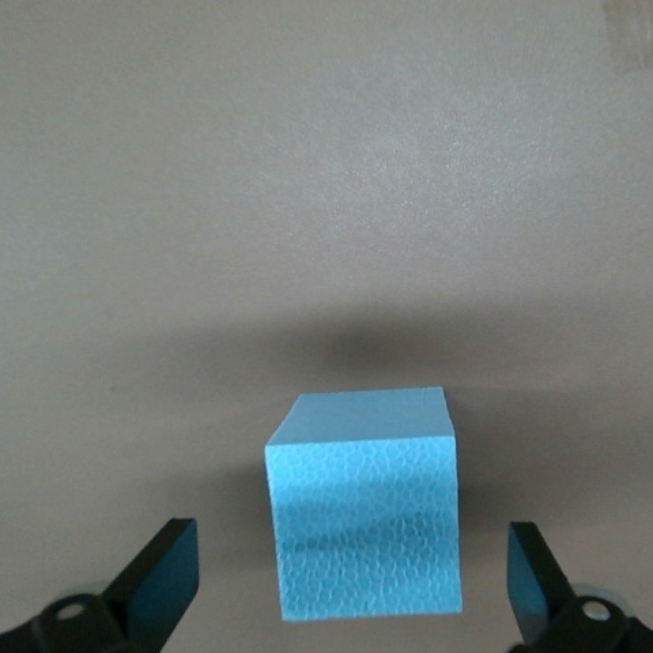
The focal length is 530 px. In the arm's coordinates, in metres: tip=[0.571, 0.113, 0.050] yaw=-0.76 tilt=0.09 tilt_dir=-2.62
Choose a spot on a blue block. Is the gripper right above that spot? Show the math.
Blue block: at (361, 463)
Going straight down, the gripper lands at: (354, 531)
Offset right in the image: about 0.004 m
Offset up in the image: about 0.027 m
Image right, in the arm's axes = (cos(yaw), sin(yaw)) = (cos(-0.76), sin(-0.76)) = (0.725, -0.689)
Image up, in the arm's axes = (-sin(yaw), cos(yaw)) = (0.689, 0.725)
Move = offset right * image right + offset up * image up = 0.004 * (0.725, -0.689) + 0.027 * (0.689, 0.725) = (0.022, 0.017) m
Goal = tip + move = (0.571, 0.113) + (0.022, 0.017) = (0.593, 0.130) m
Distance to move = sqrt(0.022^2 + 0.017^2) = 0.028 m
Lined up (within 0.02 m)? 0.028 >= 0.02, so no
